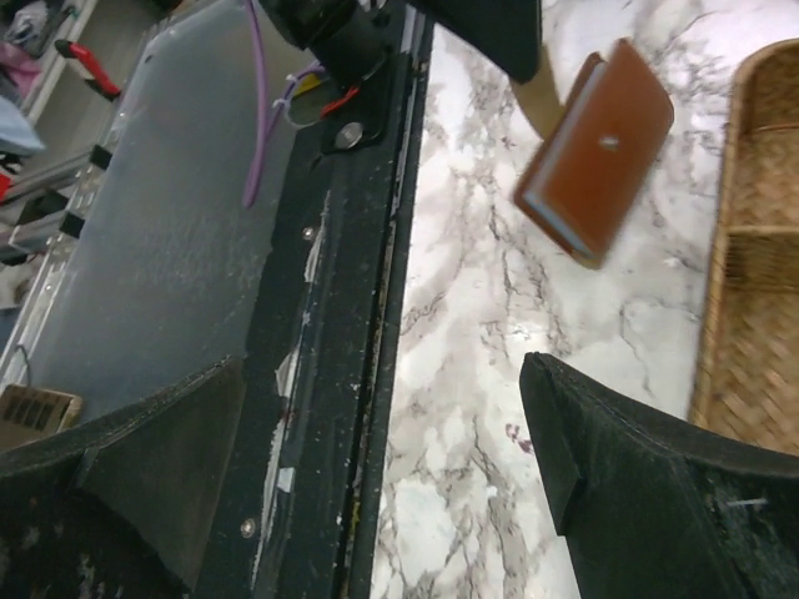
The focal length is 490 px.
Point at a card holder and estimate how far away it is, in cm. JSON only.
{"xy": [578, 187], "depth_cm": 25.5}
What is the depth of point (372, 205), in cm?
41.6
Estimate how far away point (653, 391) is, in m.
0.255
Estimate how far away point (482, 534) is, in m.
0.270
